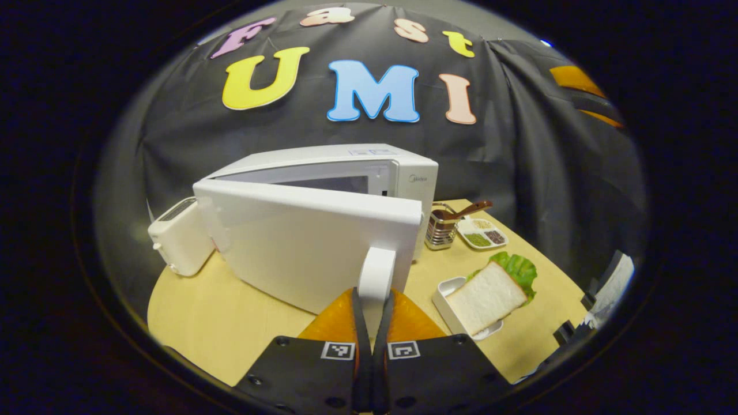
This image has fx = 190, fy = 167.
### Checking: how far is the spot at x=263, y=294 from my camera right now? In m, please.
0.314 m

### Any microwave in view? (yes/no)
yes

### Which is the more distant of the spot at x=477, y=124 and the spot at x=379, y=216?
the spot at x=477, y=124

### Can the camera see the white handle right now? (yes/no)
yes

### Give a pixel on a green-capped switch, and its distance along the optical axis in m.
not in the image

